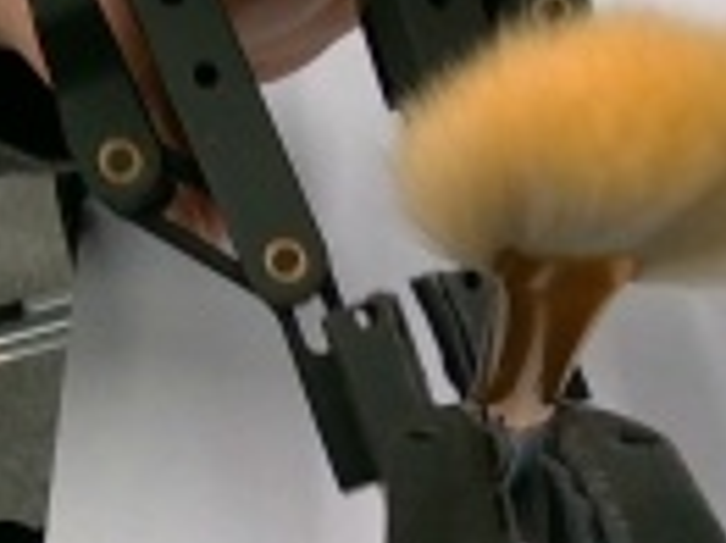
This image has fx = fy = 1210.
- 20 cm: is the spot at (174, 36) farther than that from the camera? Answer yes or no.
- No.
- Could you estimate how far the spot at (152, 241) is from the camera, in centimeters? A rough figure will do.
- 36 cm.
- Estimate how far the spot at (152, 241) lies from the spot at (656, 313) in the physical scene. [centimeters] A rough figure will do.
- 15 cm.
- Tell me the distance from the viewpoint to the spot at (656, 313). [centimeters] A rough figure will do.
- 29 cm.
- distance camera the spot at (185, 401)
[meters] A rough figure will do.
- 0.31 m.
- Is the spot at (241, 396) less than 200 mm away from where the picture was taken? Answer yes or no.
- No.
